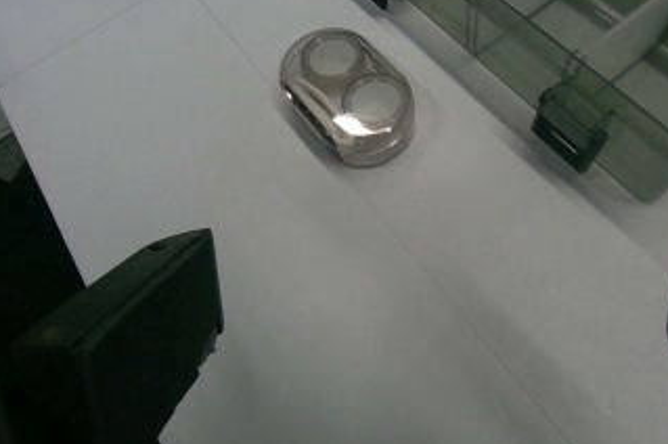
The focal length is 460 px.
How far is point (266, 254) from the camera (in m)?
0.178
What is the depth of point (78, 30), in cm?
23.1
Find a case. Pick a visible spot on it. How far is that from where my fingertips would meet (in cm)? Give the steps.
Where the fingertips would meet: pixel (437, 248), depth ≈ 11.2 cm
Case: pixel (346, 97), depth ≈ 17.9 cm
Ahead = object depth - fingertip depth = 17.9 - 11.2 = 6.7 cm
Right of the fingertips ≈ -3.0 cm
Down from the fingertips ≈ -5.5 cm
Total distance = √(ahead² + right² + down²) = √(6.7² + (-3.0)² + (-5.5)²) = 9.2 cm
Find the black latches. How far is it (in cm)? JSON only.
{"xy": [570, 126], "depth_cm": 15.7}
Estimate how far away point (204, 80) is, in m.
0.212
